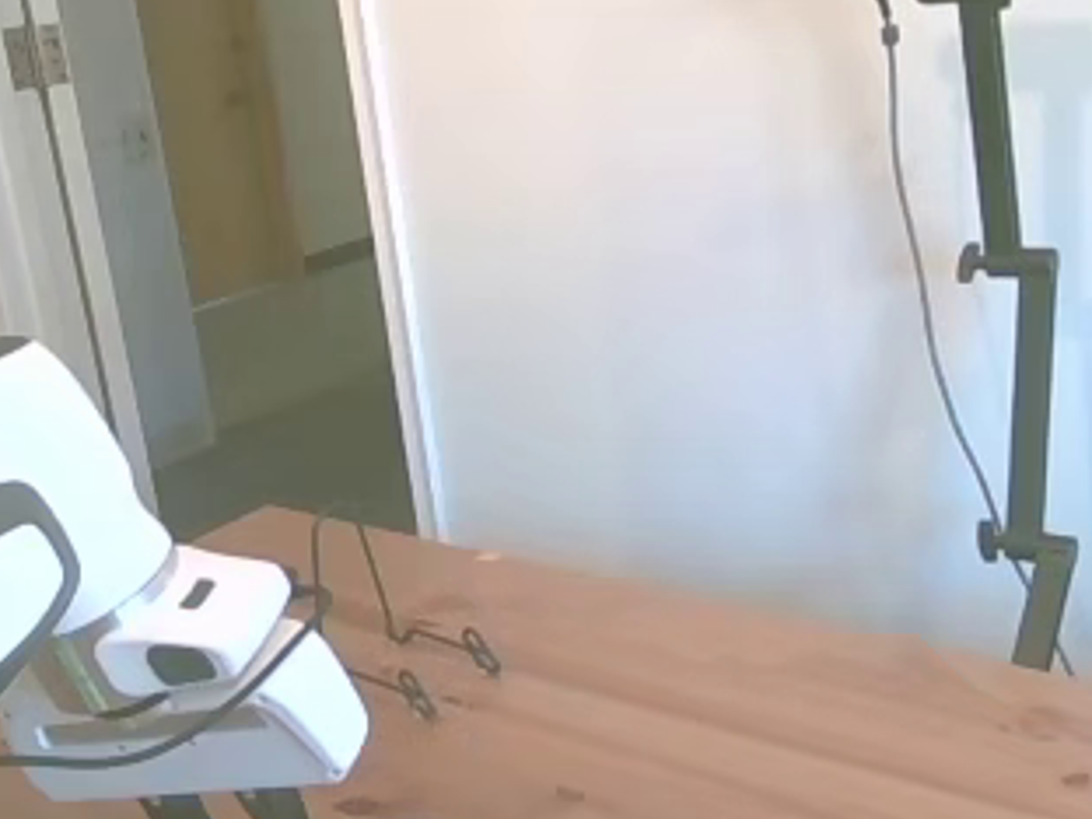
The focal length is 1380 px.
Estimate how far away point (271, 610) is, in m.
0.649
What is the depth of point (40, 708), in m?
0.704
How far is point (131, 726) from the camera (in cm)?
69.3
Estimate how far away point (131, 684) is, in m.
0.640
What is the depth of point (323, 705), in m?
0.652
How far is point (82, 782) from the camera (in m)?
0.724
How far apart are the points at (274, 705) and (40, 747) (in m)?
0.164
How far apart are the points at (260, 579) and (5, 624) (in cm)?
12.9
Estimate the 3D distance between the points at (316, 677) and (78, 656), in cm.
11.0
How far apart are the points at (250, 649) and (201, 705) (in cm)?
5.8
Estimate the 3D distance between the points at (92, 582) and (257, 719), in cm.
10.4
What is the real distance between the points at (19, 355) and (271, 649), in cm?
17.8
